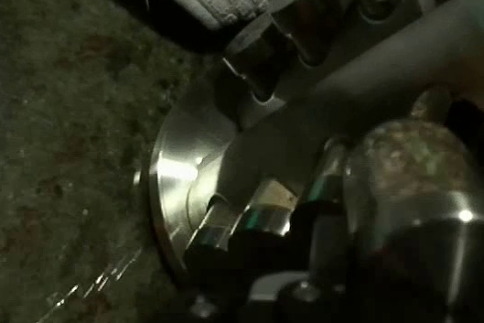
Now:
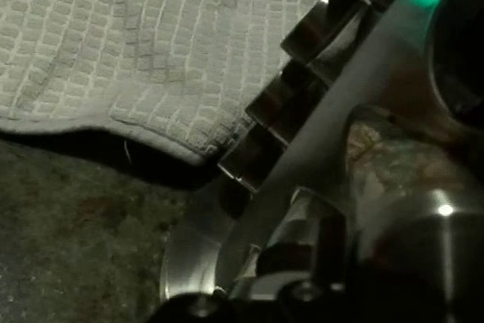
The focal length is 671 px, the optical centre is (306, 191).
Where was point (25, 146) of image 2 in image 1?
out of view
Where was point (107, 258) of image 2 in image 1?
[103, 101]
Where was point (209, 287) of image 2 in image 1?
[199, 157]
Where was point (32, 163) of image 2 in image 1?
out of view
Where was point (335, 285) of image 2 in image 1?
on the gripper
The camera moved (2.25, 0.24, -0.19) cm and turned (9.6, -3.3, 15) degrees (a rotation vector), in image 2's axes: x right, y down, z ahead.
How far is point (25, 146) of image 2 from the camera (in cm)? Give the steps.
In image 1: out of view, so can't triangulate
Depth by eye ≈ 43.4 cm
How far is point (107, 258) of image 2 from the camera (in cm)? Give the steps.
In image 1: (103, 101)
Lens distortion: small
With the camera's turn undone = (103, 101) rotated by (-9.6, 3.3, -15) degrees = (143, 263)
Parallax in x = 143 - 107 = 36 px
Pixels from centre = 143 - 306 = -163 px
Depth = (focal length · move right - pixels from centre · move ahead) / parallax = (671 · 2.25 - (-163) · (-0.19)) / 36 = (1509.75 - 30.97) / 36 = 1478.78 / 36 = 41.1 cm
